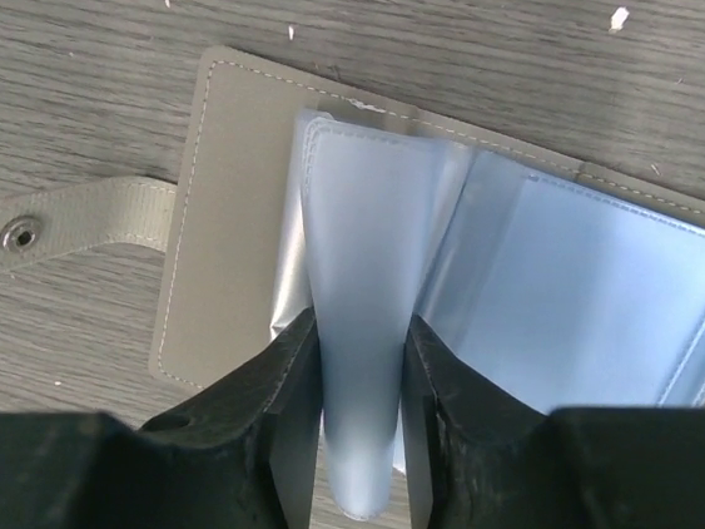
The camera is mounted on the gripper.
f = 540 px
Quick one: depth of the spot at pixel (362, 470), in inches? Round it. 5 in.
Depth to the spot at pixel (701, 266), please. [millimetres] 135 mm.
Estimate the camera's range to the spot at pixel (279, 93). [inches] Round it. 6 in.
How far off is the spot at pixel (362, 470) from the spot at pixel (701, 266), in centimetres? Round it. 10 cm.
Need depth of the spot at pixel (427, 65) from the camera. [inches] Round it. 5 in.
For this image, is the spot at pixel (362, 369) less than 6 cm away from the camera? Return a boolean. False
